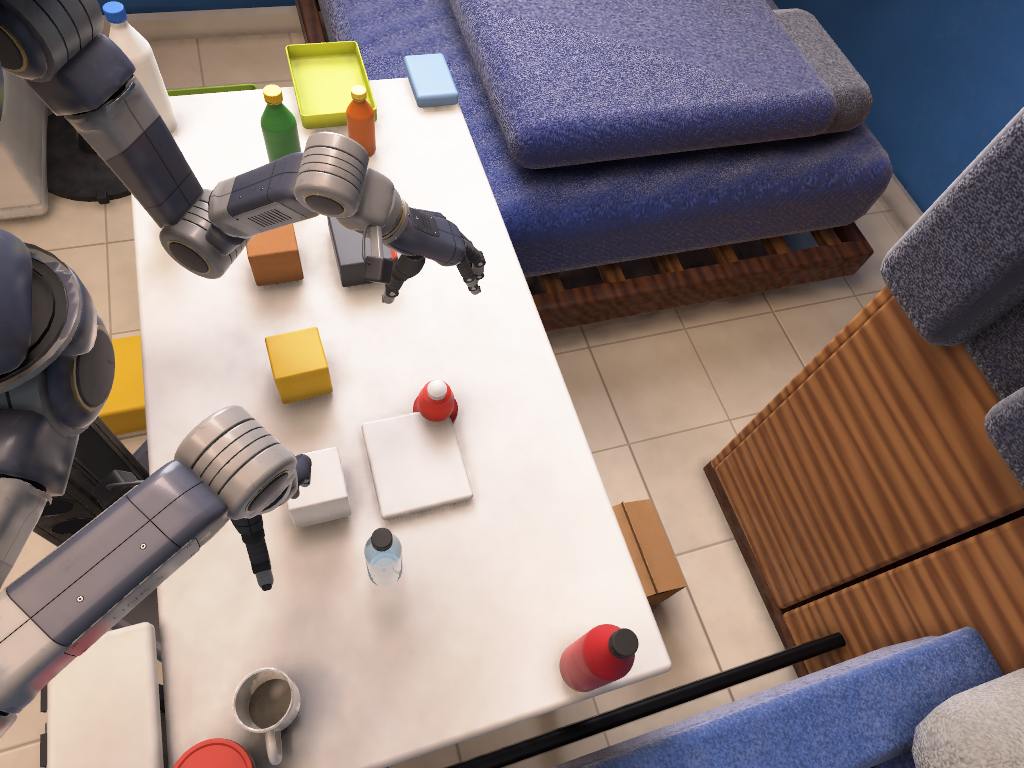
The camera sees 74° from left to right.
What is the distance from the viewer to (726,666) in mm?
1671

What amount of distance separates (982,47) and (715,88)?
1.135 meters

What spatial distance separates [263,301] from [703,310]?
148.3 centimetres

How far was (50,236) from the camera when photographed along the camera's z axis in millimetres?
2012

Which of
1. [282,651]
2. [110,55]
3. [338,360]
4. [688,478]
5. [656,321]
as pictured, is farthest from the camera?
[656,321]

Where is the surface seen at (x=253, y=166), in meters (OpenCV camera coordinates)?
(-0.494, -0.416, 1.302)

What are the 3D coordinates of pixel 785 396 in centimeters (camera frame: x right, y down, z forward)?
(60.7, 2.8, 151.2)

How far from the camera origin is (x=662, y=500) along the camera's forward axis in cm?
186.3

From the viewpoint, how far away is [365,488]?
1023 mm

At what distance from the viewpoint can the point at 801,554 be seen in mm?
1543

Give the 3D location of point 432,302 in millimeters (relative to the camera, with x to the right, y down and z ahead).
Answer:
(-141, -144, 1205)

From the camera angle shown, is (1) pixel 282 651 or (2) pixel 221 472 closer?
(2) pixel 221 472

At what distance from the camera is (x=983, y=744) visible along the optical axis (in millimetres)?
894

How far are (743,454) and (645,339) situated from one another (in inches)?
21.93

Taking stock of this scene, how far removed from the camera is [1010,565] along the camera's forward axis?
3.440ft

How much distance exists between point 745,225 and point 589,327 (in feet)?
1.759

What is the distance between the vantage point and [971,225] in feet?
2.988

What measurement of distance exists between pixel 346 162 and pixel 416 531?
541 mm

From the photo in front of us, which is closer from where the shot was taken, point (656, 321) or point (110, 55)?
point (110, 55)

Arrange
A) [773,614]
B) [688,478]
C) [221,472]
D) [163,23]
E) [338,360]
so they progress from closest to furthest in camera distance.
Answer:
[221,472] < [338,360] < [773,614] < [688,478] < [163,23]

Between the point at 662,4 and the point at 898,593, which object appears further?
the point at 662,4

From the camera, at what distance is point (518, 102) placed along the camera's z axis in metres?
1.567

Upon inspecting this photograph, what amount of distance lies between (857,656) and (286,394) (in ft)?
4.151
